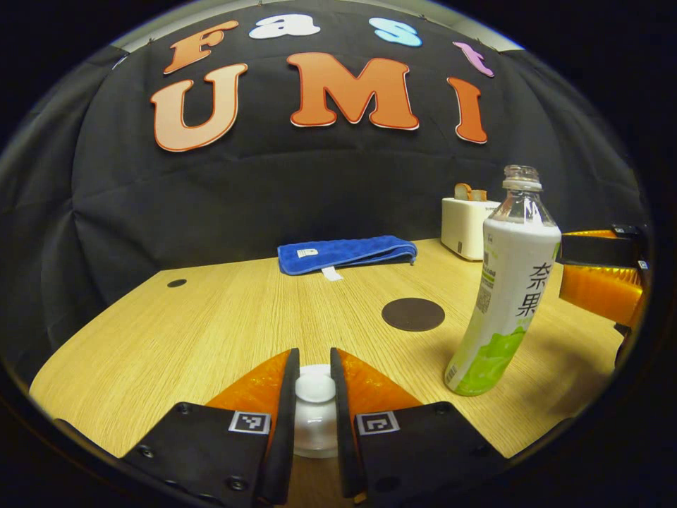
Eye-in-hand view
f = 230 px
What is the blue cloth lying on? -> The wooden table
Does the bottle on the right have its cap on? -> No, the bottle has no cap on it.
Distance from the point located at (315, 388) to the surface at (437, 334)? -> About 22.6 centimeters.
How far from the camera would you say the surface at (324, 335) is? -> Roughly 29.5 centimeters from the viewpoint.
How far is the surface at (284, 161) from me, looking through this camera? -> Approximately 54.6 centimeters.
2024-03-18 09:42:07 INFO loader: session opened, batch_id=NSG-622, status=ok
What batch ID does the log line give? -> The batch ID is NSG-622.
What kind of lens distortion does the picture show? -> Strong fisheye curving with dark corners
